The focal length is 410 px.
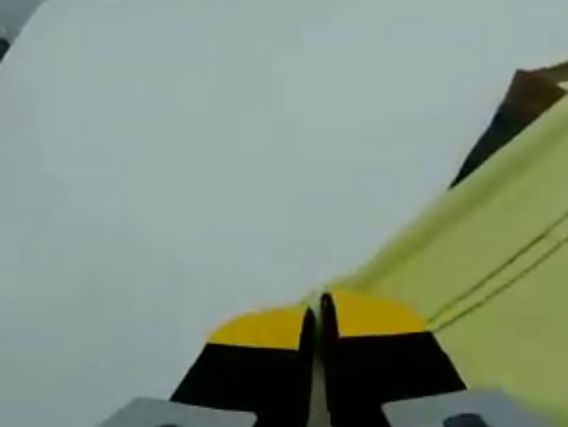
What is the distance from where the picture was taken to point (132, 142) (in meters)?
0.224

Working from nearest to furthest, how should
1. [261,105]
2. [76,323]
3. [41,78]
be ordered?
[76,323], [261,105], [41,78]

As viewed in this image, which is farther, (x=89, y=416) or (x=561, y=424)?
(x=89, y=416)

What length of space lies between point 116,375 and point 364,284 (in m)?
0.097

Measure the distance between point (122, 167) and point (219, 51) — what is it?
0.106 metres

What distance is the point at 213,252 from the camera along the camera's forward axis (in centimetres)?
16.1

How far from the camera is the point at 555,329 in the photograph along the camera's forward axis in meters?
0.094

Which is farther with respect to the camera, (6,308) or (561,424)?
(6,308)

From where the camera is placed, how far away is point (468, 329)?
0.351 ft

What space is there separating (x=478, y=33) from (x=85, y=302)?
0.774ft

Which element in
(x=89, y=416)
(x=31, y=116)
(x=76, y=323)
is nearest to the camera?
(x=89, y=416)

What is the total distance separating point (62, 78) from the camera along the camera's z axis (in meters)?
0.330

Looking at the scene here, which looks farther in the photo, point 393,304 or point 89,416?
point 89,416

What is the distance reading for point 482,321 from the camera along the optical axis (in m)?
0.107

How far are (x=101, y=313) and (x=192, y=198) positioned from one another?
0.067 metres

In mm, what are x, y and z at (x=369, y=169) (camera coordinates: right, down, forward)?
(34, -17, 160)

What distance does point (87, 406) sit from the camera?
0.133 m

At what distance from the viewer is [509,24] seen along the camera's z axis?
18.4 centimetres

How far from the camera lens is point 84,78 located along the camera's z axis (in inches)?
12.16

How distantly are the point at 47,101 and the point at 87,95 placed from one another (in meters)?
0.061

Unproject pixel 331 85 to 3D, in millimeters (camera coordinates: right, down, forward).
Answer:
(24, -64, 198)

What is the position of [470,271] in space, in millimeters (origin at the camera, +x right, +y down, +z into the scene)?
(56, 20, 116)

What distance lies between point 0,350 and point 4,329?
12 mm
